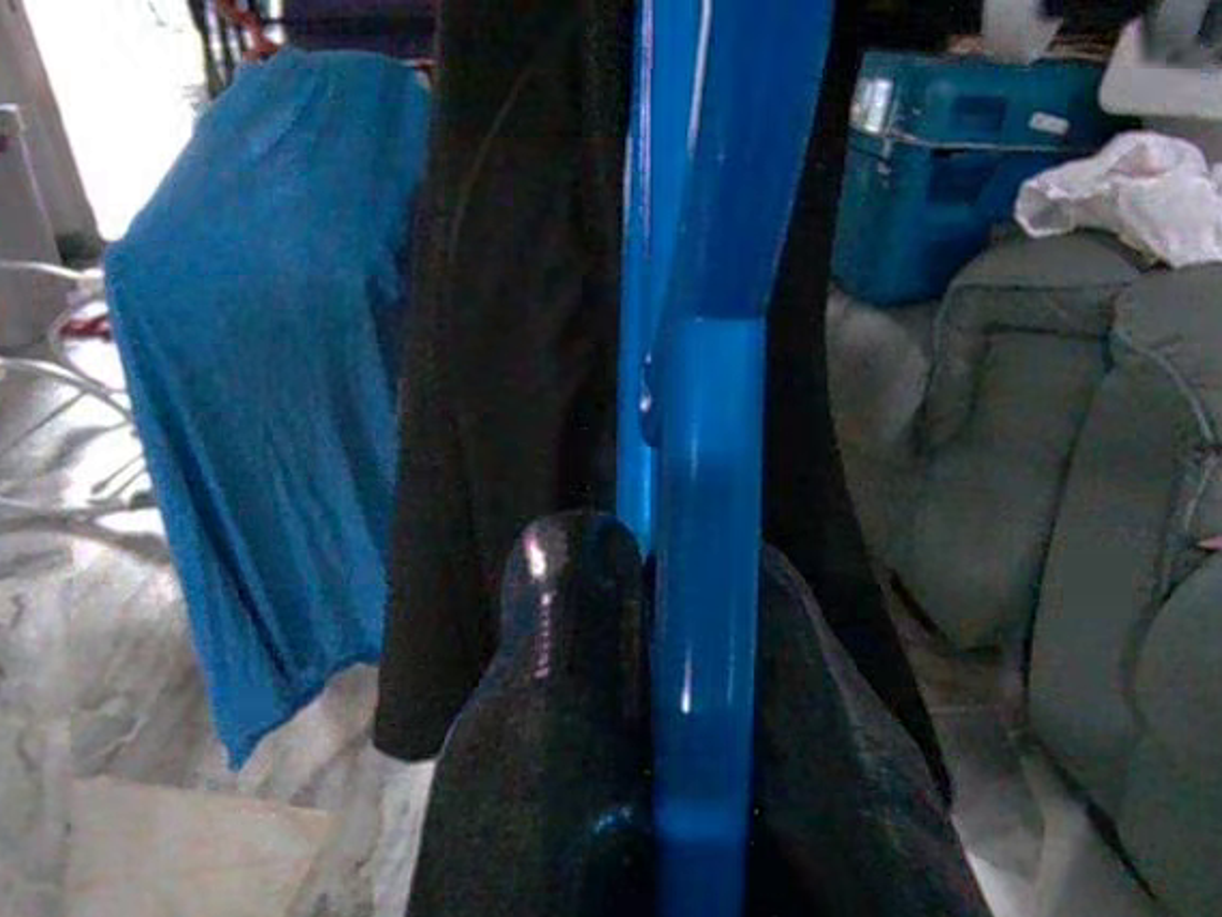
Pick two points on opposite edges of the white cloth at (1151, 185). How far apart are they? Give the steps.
Physical size ≈ 10.2 cm
Opposite edges: (1138, 247), (1163, 136)
Apparent size = √((1163 - 1138)² + (247 - 136)²) = 114 px
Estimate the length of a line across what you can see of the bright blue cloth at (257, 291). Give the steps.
Physical size ≈ 55.8 cm
Opposite edges: (218, 731), (279, 53)
Apparent size = √((279 - 218)² + (731 - 53)²) = 681 px
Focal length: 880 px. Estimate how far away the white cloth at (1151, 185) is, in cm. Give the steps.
Depth = focal length × physical size / apparent size = 880 × 10.2 / 114 = 78.7 cm
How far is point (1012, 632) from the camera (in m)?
1.057
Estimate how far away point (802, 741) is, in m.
0.062
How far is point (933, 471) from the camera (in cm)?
108.5
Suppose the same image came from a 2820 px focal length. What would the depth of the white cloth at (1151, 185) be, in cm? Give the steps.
Depth = focal length × physical size / apparent size = 2820 × 10.2 / 114 = 252.3 cm
